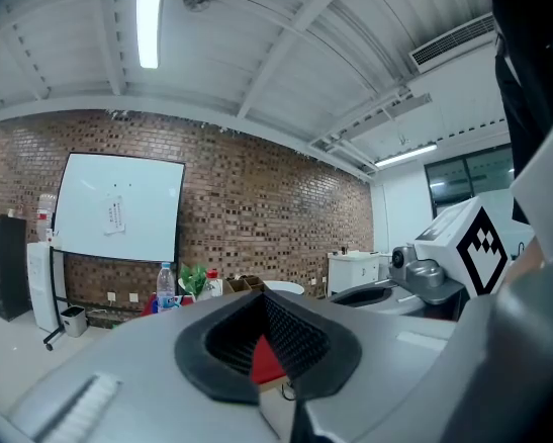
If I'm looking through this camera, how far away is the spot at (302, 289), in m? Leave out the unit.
1.60
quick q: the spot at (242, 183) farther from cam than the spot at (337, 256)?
no
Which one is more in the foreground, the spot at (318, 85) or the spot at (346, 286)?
spot at (318, 85)
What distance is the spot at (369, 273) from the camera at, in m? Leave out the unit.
2.50
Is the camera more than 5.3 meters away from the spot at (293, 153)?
no
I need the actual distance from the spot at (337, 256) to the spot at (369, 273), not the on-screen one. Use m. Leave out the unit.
0.76
